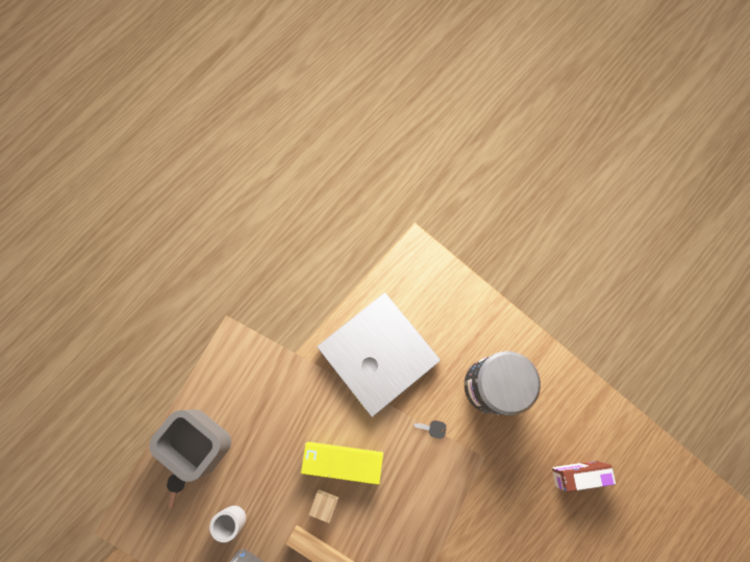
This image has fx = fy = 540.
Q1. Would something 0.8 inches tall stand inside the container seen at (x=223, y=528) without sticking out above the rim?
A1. yes

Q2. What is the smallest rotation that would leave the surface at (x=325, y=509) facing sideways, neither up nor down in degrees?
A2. 90

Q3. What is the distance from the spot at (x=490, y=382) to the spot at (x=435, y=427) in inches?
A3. 5.1

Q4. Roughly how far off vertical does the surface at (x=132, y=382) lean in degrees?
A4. 90

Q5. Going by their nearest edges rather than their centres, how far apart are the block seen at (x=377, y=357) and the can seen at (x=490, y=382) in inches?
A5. 1.6

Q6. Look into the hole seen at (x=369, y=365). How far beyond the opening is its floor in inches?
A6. 0.3

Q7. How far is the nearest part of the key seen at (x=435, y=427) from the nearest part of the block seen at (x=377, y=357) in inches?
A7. 1.7

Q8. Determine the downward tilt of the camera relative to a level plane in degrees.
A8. 77

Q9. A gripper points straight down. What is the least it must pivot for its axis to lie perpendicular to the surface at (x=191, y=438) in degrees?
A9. 0

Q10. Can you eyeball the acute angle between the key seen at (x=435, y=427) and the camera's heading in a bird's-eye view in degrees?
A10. 78

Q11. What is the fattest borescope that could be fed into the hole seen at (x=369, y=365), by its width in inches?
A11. 0.9

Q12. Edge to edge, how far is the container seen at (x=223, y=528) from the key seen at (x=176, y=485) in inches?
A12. 2.4

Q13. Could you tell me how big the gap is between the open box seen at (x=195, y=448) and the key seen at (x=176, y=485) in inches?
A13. 0.5

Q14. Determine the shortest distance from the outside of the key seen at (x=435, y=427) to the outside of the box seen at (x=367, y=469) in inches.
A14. 2.1

